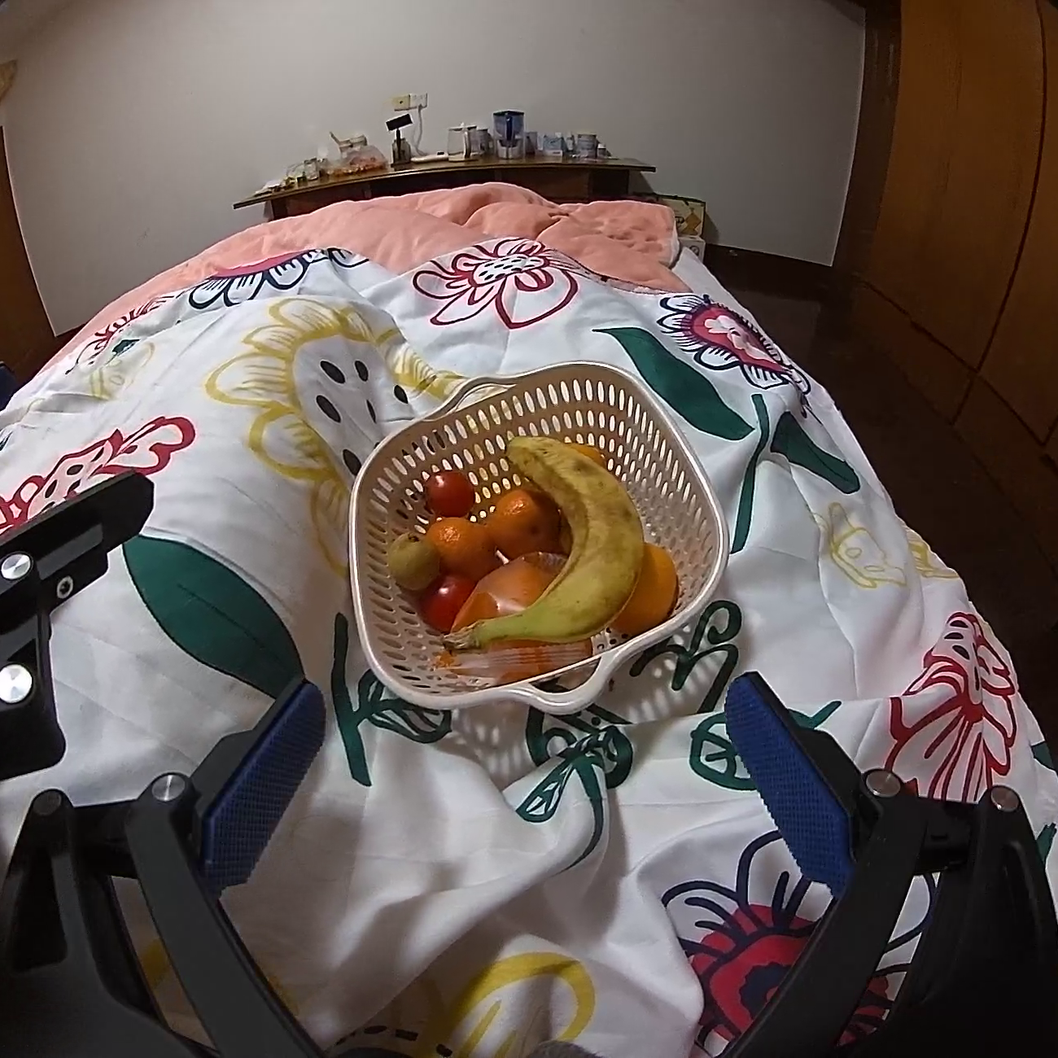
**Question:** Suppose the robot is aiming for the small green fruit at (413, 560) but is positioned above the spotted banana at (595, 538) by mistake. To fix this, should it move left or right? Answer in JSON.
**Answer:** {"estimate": "left"}

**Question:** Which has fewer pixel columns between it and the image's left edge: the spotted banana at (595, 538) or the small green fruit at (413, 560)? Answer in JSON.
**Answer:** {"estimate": "the small green fruit"}

